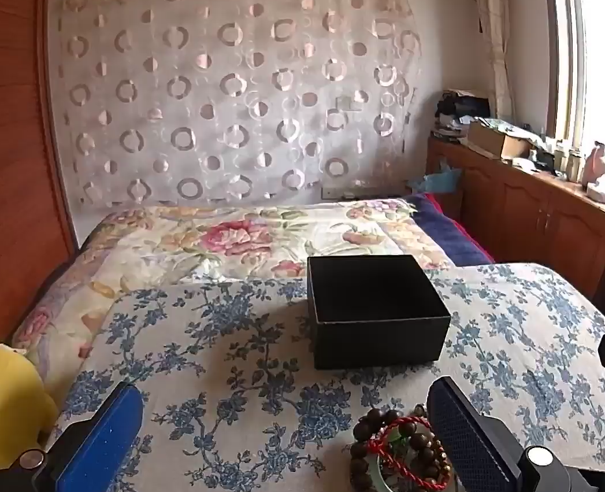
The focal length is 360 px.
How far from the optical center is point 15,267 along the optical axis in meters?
0.794

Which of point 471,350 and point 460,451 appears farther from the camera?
point 471,350

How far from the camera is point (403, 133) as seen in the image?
2.206 meters

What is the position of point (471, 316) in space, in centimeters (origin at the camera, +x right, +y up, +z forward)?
(20.5, -8.1, 39.0)

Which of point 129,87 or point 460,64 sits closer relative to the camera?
point 129,87

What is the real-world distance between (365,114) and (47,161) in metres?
1.775

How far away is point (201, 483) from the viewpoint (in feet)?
0.677

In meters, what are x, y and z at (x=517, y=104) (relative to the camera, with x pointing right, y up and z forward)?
(1.361, 0.930, 1.832)

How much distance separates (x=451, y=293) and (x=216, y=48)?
1957mm

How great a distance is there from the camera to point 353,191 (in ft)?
7.535

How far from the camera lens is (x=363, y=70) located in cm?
199.2

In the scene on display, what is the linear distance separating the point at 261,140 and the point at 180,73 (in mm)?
646

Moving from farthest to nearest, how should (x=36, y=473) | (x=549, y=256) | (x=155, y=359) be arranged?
(x=549, y=256) > (x=155, y=359) > (x=36, y=473)

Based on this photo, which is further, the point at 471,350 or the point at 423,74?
the point at 423,74

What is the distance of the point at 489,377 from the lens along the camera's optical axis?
0.299 m

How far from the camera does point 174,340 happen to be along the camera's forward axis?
0.353 m

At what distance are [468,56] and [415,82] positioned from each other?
1.678 ft

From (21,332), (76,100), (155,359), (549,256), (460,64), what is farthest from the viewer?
(460,64)

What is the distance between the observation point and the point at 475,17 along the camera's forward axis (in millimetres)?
1925

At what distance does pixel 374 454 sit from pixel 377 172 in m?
2.193

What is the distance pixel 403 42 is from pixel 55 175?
206.3cm

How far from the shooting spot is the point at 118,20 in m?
1.589

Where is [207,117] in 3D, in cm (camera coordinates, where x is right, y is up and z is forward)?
(-55.3, 77.1, 196.5)
